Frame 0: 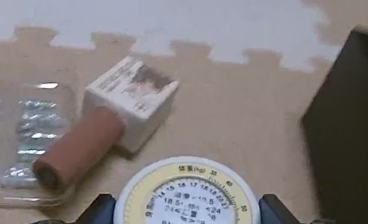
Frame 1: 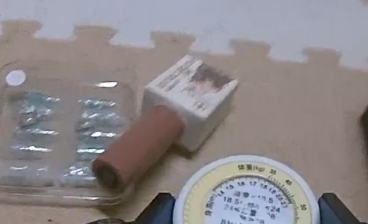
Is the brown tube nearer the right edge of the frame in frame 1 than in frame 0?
yes
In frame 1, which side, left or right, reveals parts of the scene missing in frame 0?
left
